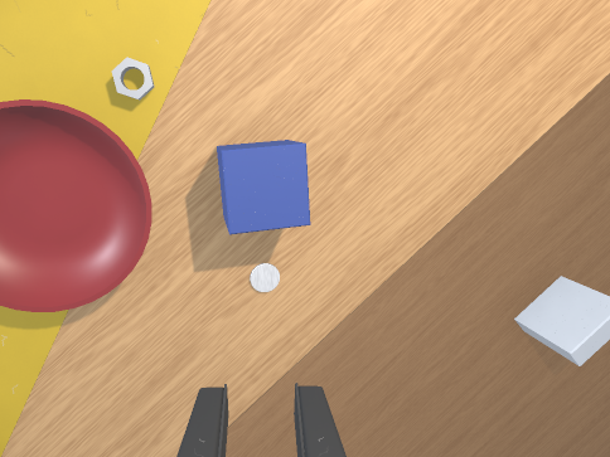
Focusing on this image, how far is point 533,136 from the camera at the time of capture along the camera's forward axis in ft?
0.995

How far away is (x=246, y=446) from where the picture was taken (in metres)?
1.317

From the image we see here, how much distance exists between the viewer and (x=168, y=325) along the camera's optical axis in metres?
0.269

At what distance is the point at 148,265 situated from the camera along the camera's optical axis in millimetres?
256

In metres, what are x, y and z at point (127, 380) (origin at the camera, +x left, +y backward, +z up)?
(0.115, -0.271, -0.098)

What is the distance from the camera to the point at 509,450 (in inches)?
62.58

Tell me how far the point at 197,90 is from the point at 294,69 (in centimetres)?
5.9

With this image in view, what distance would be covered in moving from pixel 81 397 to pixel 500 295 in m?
1.382

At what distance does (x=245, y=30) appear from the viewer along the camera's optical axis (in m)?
0.238

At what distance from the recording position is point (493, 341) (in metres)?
1.456

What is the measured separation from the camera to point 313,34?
248 mm

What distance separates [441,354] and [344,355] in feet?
1.067

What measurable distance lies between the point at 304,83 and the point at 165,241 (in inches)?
5.03

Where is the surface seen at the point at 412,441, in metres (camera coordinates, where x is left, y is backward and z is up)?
(-0.348, -1.473, -0.696)
